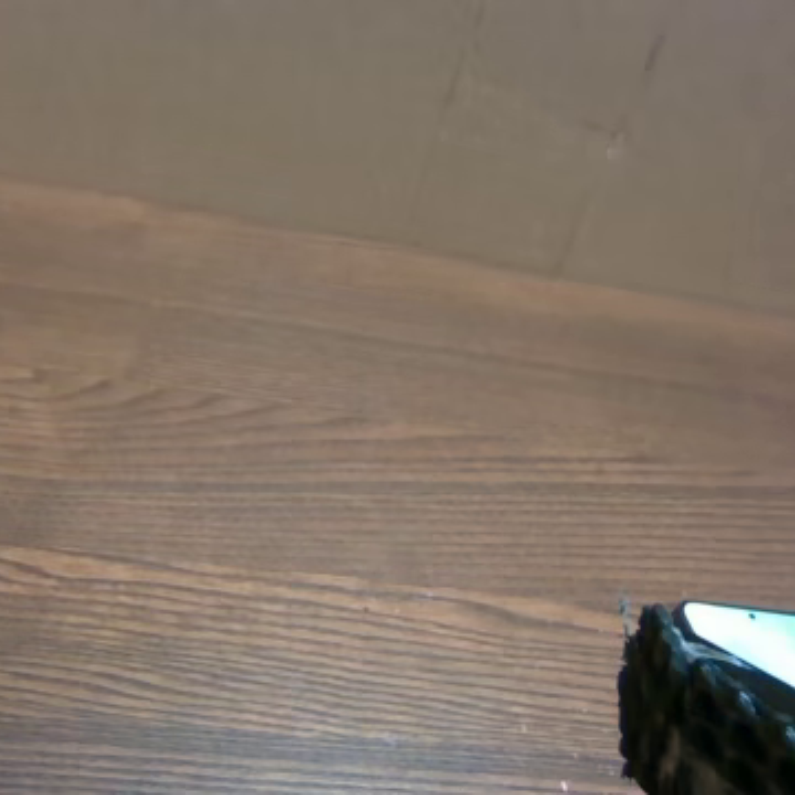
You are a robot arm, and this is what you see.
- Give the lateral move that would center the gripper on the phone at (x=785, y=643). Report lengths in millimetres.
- right 224 mm
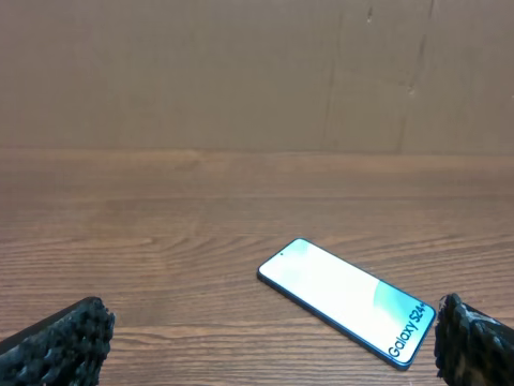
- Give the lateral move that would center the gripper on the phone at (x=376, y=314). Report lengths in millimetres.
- right 87 mm
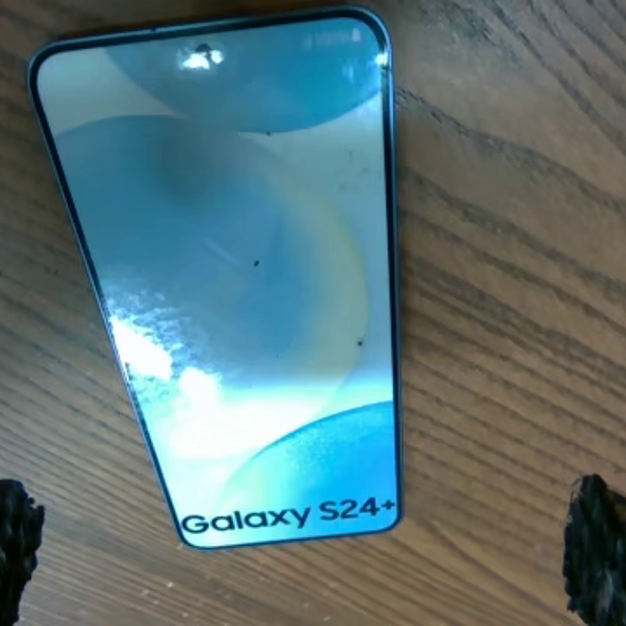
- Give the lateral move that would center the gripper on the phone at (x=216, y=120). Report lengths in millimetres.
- left 19 mm
